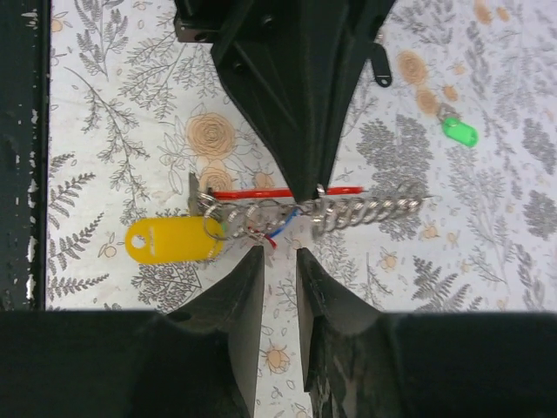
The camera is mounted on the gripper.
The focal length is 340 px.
camera-nearest of the point at (500, 263) and the point at (262, 403): the point at (262, 403)
estimated depth of the point at (519, 39): 442 mm
distance camera to the point at (197, 167): 266 mm
measured depth of the point at (406, 97): 354 mm
viewer distance to the point at (432, 310): 315 mm
